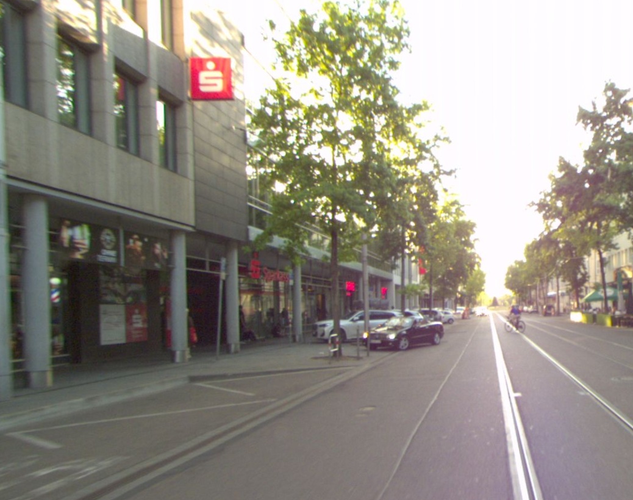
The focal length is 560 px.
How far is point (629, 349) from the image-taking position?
55.8 feet

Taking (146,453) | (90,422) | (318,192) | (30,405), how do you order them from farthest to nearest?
(318,192)
(30,405)
(90,422)
(146,453)

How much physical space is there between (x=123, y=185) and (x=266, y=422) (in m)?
8.14

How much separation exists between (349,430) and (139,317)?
49.0 ft

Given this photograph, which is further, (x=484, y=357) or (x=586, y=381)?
(x=484, y=357)

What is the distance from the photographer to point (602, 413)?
7347mm

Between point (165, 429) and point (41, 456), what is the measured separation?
155 cm

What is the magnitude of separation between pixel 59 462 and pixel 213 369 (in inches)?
374

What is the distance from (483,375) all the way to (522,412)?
4.72 m

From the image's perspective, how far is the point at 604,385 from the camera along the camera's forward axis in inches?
382

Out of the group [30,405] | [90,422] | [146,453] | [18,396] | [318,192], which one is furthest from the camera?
[318,192]

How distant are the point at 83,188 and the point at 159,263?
3.55 meters

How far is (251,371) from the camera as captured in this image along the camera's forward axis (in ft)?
54.2

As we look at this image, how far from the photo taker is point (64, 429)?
965 centimetres

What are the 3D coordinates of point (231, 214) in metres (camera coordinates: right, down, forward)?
(-2.42, -1.09, 20.66)

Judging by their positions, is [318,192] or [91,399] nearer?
[91,399]

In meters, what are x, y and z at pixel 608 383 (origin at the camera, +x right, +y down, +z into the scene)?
(5.81, 2.64, 9.90)

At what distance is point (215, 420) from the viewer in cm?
972

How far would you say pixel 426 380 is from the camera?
1271 cm

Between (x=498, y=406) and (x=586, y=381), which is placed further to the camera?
(x=586, y=381)

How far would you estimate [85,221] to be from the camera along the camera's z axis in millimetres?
16346

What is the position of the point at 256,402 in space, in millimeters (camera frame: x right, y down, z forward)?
(-995, 2926, 11298)

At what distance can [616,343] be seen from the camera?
64.0 ft
